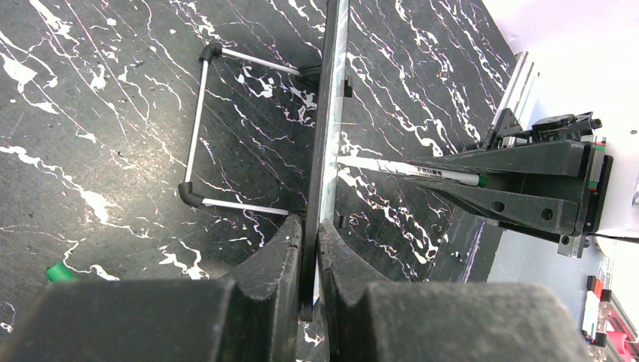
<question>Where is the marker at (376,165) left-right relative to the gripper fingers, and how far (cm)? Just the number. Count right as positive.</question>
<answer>+5.7</answer>
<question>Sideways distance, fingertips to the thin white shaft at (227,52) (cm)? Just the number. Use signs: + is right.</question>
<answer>-8.5</answer>
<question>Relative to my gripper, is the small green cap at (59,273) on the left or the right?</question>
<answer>left</answer>
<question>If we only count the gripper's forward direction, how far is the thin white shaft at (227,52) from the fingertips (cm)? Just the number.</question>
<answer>23.0</answer>
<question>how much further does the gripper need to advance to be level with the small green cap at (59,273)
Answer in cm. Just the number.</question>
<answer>1.5</answer>
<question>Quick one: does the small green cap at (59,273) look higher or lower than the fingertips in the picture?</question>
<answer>lower</answer>
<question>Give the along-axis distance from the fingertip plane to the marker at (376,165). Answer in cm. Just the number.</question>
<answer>11.1</answer>
